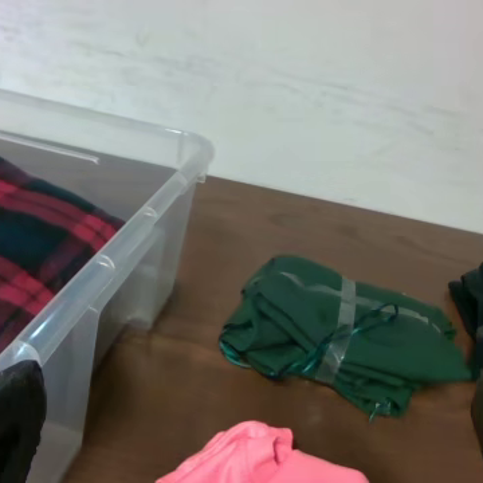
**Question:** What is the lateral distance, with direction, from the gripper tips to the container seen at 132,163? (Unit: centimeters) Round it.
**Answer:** 10 cm left

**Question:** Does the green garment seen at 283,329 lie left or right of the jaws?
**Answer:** Right

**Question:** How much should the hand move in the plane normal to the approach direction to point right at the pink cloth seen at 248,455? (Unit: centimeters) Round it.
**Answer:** 1 cm left, 13 cm down

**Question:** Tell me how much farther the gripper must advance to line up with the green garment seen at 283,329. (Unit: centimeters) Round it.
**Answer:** Around 19 cm

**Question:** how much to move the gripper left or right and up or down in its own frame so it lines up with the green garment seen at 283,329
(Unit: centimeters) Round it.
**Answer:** 2 cm right, 12 cm down

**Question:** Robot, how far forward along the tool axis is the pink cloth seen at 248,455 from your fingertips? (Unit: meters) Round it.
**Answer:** Around 0.09 m

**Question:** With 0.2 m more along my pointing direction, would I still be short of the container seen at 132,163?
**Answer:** Yes

